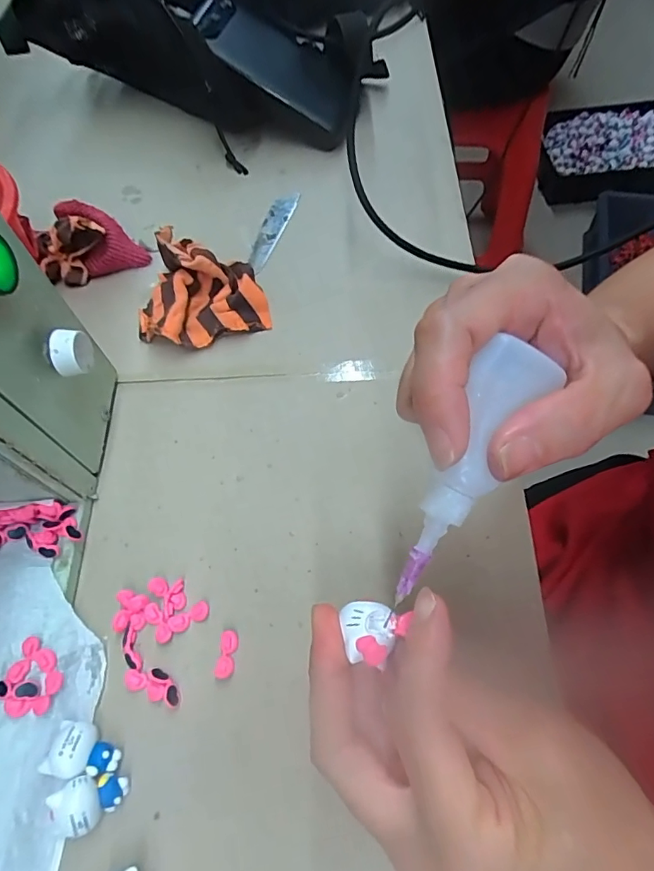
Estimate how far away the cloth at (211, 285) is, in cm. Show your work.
Endpoints: (138, 319), (271, 319)
True size ~ 10.3 cm
Size in pixels = 271 - 138 = 133 px
Focal length ~ 500 px
Distance from the camera = focal length * true size / size in pixels = 500 * 10.3 / 133 = 38.7 cm
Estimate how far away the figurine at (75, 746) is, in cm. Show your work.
Endpoints: (46, 756), (122, 756)
True size ~ 3.8 cm
Size in pixels = 122 - 46 = 76 px
Distance from the camera = focal length * true size / size in pixels = 500 * 3.8 / 76 = 25.0 cm
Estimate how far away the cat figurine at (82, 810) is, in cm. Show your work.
Endpoints: (54, 832), (126, 776)
True size ~ 4.4 cm
Size in pixels = sqrt((126 - 54)**2 + (832 - 776)**2) = 91 px
Distance from the camera = focal length * true size / size in pixels = 500 * 4.4 / 91 = 24.2 cm
